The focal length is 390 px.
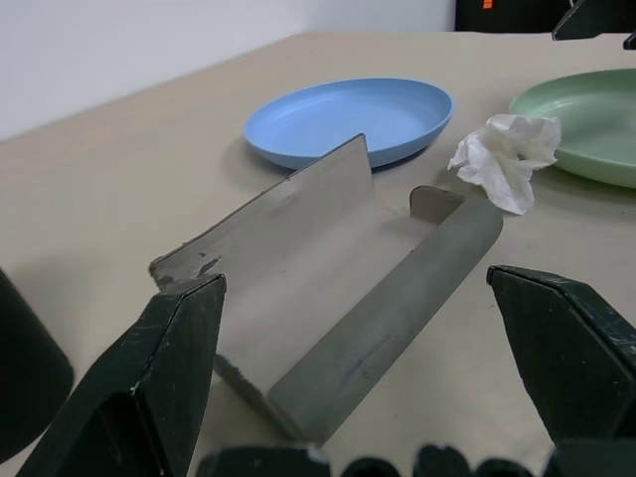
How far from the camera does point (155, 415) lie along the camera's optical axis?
6.1 cm

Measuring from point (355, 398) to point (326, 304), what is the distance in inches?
2.59

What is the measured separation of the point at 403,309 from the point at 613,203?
6.48 inches

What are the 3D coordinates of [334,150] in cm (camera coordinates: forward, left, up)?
(22.8, -0.9, 5.2)

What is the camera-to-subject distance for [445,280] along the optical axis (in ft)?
0.580

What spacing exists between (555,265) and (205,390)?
0.186 metres

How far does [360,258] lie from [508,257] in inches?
3.13

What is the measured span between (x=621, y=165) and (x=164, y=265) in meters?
0.251

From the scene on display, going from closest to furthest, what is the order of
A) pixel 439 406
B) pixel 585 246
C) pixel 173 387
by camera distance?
pixel 173 387, pixel 439 406, pixel 585 246

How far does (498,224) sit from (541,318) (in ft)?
0.453

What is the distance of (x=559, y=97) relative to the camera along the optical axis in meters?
0.348

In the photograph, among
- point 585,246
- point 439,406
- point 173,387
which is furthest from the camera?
point 585,246

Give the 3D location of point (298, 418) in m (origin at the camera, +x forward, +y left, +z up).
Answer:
(0.131, 0.007, -0.060)

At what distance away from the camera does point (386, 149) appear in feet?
0.932

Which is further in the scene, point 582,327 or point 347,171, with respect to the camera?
point 347,171

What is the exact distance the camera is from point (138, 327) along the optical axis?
0.228 ft

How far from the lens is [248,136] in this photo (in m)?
0.353

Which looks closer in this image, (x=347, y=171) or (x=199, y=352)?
(x=199, y=352)

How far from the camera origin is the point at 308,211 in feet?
0.740

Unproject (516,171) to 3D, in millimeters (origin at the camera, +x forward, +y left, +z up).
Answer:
(239, -121, 42)

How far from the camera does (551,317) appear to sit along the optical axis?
0.255ft

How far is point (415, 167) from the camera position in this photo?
0.302m

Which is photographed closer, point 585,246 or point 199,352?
point 199,352
